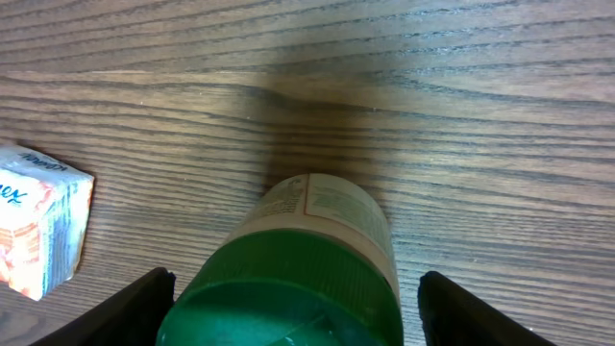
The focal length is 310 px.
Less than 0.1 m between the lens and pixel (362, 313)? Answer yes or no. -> yes
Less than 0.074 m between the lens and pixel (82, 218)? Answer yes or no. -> no
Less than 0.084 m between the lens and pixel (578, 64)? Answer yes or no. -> no
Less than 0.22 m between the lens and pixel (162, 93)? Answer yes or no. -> yes
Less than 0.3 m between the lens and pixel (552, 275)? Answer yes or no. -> yes
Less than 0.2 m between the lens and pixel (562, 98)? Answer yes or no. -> yes
